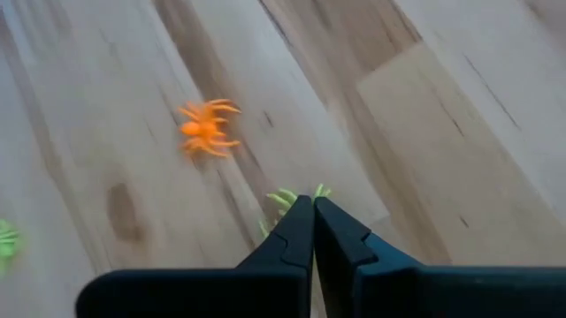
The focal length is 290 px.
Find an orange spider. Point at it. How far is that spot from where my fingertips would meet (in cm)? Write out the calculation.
Where the fingertips would meet: at (316, 208), depth ≈ 10.9 cm
Orange spider: at (205, 130), depth ≈ 12.6 cm
Ahead = object depth - fingertip depth = 12.6 - 10.9 = 1.7 cm
Right of the fingertips ≈ -4.7 cm
Down from the fingertips ≈ -3.1 cm
Total distance = sqrt(ahead^2 + right^2 + down^2) = sqrt(1.7^2 + (-4.7)^2 + (-3.1)^2) = 5.9 cm
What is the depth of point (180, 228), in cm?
12.9
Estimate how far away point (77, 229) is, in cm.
14.7
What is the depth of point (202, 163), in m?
0.13
